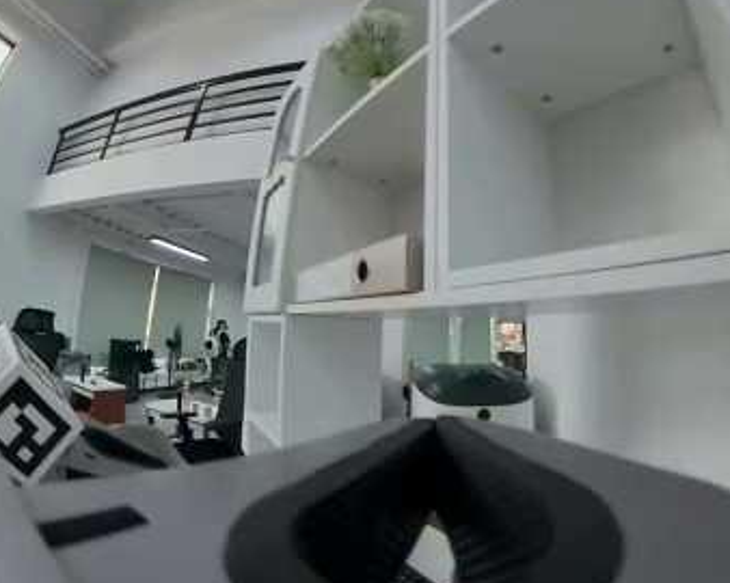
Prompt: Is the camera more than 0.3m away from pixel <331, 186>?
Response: yes

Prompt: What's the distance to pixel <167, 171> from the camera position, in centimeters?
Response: 284.0

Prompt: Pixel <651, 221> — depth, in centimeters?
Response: 30.0

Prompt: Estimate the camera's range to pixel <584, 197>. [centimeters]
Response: 37.8

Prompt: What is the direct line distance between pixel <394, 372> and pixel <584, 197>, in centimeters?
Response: 187.6

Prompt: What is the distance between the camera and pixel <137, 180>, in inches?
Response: 116.1

